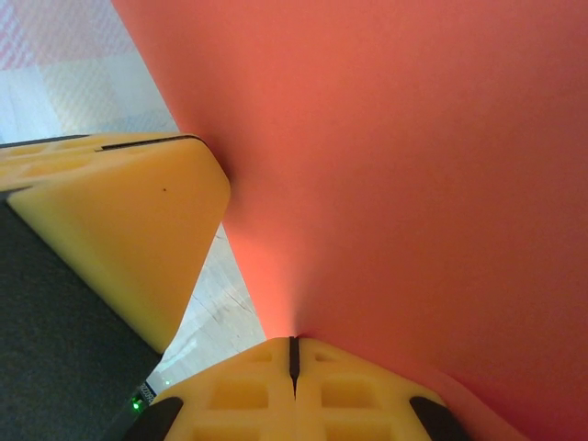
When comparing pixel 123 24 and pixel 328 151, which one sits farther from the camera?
pixel 123 24

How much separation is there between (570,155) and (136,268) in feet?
0.198

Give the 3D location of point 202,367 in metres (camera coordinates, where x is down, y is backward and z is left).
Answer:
(0.073, -0.180, 0.044)

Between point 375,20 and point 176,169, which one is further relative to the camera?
point 176,169

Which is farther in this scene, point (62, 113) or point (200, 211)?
point (62, 113)

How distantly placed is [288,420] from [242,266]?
50 millimetres

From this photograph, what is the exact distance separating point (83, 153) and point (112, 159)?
0.041 feet

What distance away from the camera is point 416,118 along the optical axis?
0.154 ft

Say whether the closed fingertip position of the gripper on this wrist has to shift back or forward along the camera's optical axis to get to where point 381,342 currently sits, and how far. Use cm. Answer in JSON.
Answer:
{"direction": "back", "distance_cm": 2.2}

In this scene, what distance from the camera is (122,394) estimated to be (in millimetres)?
63

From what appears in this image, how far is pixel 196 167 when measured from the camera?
73 millimetres

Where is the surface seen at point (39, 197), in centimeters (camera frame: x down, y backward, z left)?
(-0.3, -4.9, 3.4)

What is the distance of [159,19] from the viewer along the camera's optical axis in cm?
8.1

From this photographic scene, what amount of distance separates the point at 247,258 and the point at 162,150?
1.57 inches

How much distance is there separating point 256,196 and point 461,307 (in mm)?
47

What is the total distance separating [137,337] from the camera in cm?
6.1

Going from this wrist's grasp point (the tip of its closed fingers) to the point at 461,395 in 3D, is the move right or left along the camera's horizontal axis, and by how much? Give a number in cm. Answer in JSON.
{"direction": "right", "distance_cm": 2.8}

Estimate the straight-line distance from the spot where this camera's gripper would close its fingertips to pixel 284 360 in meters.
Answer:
0.017

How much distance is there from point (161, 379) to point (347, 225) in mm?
287

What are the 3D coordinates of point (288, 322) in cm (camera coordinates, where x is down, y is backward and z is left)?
(2.7, -9.6, 0.0)

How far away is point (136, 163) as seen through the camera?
62 mm

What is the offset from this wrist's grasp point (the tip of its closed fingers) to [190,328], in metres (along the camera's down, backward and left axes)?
(0.014, -0.073, 0.047)

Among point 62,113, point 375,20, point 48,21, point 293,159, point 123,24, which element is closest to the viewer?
point 375,20

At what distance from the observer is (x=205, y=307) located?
0.139m

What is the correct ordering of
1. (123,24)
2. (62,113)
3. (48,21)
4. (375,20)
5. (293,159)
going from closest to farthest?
(375,20) < (293,159) < (123,24) < (48,21) < (62,113)

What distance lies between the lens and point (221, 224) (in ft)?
0.329

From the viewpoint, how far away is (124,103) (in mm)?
115
